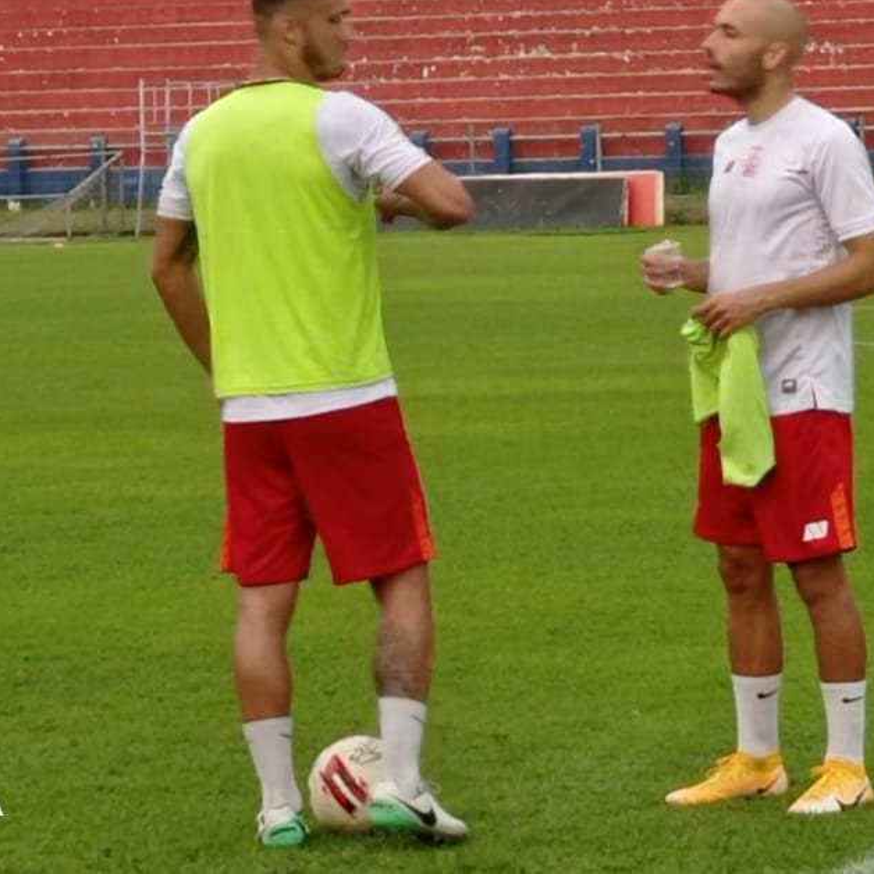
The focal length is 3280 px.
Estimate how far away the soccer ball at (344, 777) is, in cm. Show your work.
Endpoints: (349, 735), (349, 832)
Actual size ≈ 23.3 cm
Size in pixels = 832 - 735 = 97 px
Distance from the camera = focal length × actual size / size in pixels = 3280 × 23.3 / 97 = 787.9 cm
